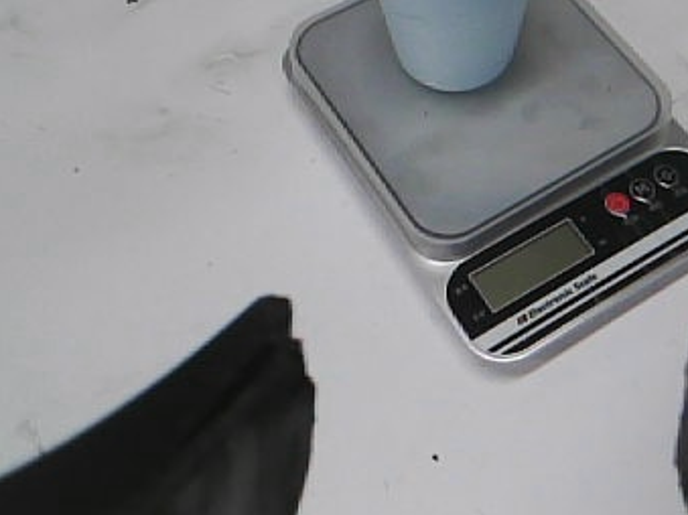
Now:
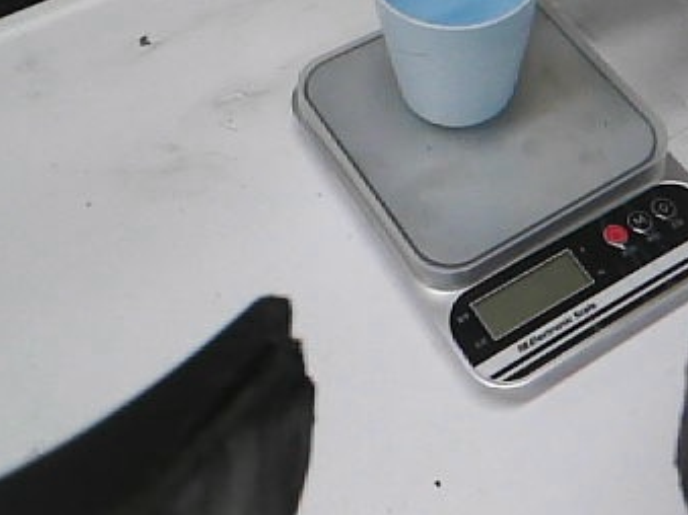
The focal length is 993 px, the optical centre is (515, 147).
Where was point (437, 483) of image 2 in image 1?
[435, 457]
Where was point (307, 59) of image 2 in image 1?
[299, 19]
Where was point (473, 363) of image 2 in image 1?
[471, 336]
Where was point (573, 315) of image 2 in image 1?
[573, 286]
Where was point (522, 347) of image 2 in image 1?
[521, 320]
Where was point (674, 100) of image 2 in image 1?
[678, 62]
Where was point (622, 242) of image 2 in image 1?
[623, 211]
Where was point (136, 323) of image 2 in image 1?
[127, 292]
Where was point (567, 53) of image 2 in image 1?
[568, 14]
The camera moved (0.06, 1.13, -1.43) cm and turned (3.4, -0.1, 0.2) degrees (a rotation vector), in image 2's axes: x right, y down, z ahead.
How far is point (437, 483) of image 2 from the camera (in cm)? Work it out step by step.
In image 1: (435, 457)
Lens distortion: small
Without the rotation = (435, 457) rotated by (-3.4, 0.1, -0.2) degrees = (436, 523)
Parallax in y = 523 − 483 = 40 px
Pixels from centre = 523 − 147 = 376 px
Depth = (focal length × move down − pixels from centre × move ahead) ÷ parallax = (993 × 1.13 − 376 × (-1.43)) ÷ 40 = (1122.09 − (-537.68)) ÷ 40 = 1659.77 ÷ 40 = 41.5 cm
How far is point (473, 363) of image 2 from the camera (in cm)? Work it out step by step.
In image 1: (471, 336)
Lens distortion: small
Without the rotation = (471, 336) rotated by (-3.4, 0.1, -0.2) degrees = (473, 398)
Parallax in y = 398 − 363 = 35 px
Pixels from centre = 398 − 147 = 251 px
Depth = (focal length × move down − pixels from centre × move ahead) ÷ parallax = (993 × 1.13 − 251 × (-1.43)) ÷ 35 = (1122.09 − (-358.93)) ÷ 35 = 1481.02 ÷ 35 = 42.3 cm
